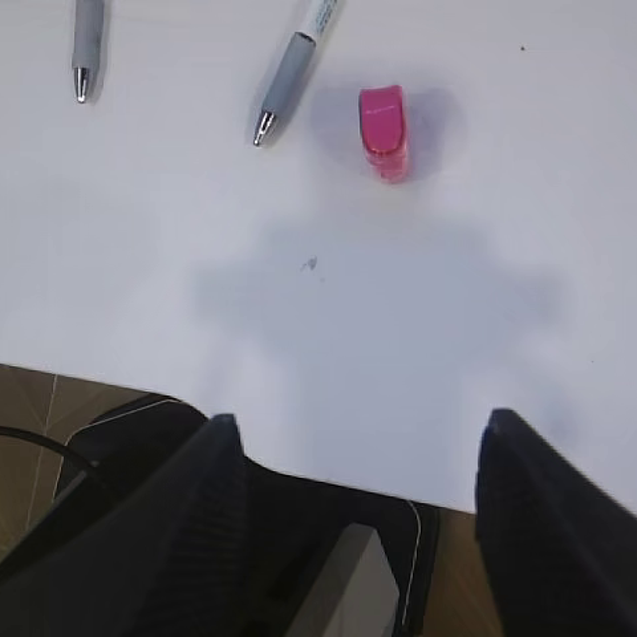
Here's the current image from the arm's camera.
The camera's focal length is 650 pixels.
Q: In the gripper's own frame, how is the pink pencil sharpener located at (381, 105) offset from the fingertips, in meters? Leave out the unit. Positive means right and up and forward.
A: 0.015, 0.031, 0.184
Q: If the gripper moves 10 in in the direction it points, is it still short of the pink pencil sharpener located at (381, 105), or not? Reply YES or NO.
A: NO.
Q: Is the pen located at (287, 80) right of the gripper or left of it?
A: left
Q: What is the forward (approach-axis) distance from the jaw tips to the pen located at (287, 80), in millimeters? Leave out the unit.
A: 222
